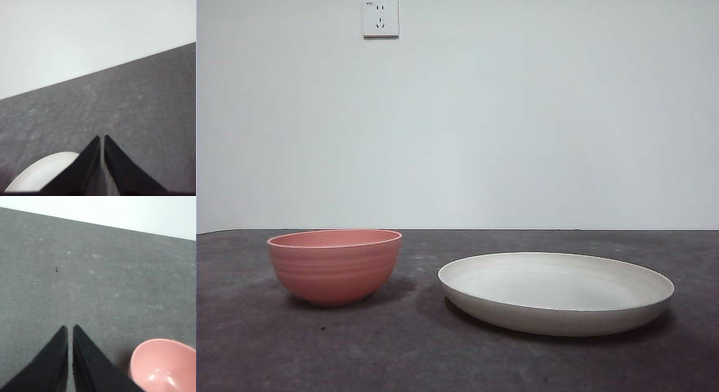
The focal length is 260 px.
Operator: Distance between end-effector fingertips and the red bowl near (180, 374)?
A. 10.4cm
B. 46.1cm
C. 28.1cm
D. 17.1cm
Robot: C. 28.1cm
